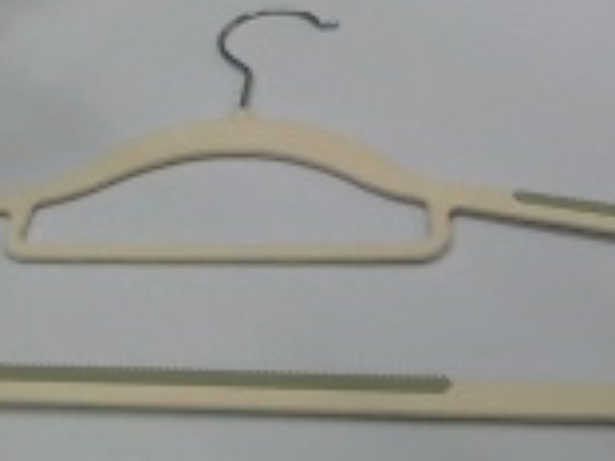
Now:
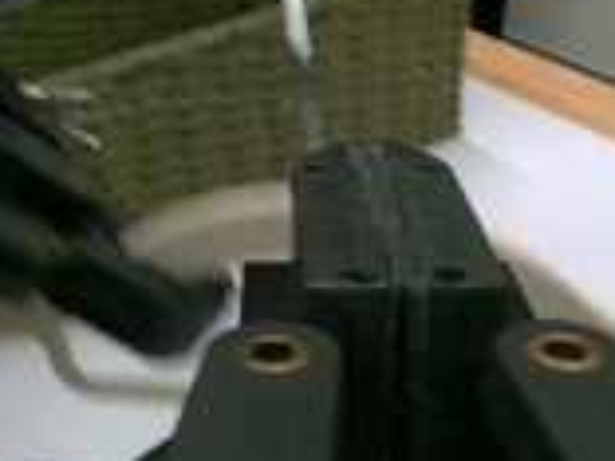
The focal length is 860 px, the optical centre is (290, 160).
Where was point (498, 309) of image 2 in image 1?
on the gripper
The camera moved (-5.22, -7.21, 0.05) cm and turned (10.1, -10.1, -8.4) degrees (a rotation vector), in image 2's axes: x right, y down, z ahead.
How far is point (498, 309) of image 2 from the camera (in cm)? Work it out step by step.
Match in image 1: it moves with the camera, so can't triangulate
Depth by eye ~ 8.1 cm
